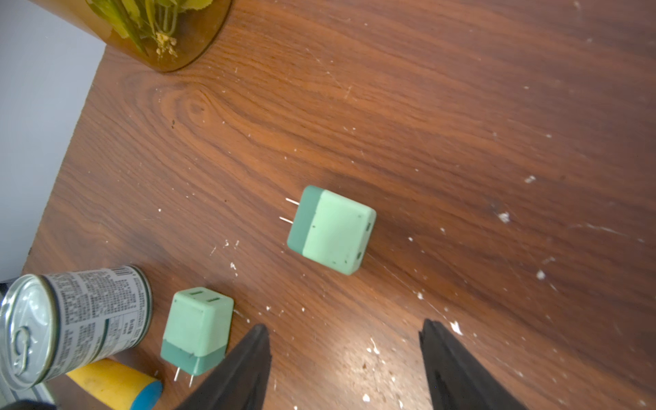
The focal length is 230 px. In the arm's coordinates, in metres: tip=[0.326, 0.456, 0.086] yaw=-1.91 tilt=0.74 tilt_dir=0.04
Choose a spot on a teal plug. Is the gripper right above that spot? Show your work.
Teal plug: pixel (194, 343)
Going straight down, the gripper lands at: (370, 307)
Gap right in the picture ≈ -0.121 m
Gap up in the picture ≈ -0.027 m
Picture right, in the arm's axes = (cos(yaw), sin(yaw)) = (cos(-1.91), sin(-1.91)) = (-0.333, -0.943)
Picture up, in the arm's axes = (-sin(yaw), cos(yaw)) = (0.943, -0.333)
Move = gap right × picture right + gap up × picture up = -0.121 × (-0.333, -0.943) + (-0.027) × (0.943, -0.333) = (0.015, 0.123) m
Target = tip + move = (0.326, 0.456) + (0.015, 0.123) = (0.341, 0.579) m
Length of the move = √(0.015² + 0.123²) = 0.124 m
Lined up (within 0.02 m)? 0.124 ≥ 0.02, so no
